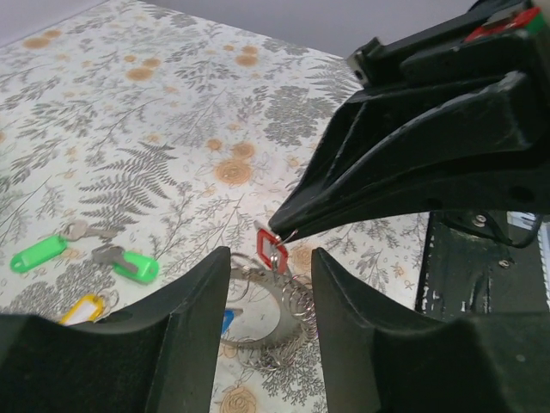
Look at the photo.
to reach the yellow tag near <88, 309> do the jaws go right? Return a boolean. false
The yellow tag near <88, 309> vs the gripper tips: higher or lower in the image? lower
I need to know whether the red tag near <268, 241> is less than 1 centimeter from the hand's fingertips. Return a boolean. false
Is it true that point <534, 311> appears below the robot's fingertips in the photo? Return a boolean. true
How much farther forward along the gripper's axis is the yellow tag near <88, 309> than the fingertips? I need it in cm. 3.3
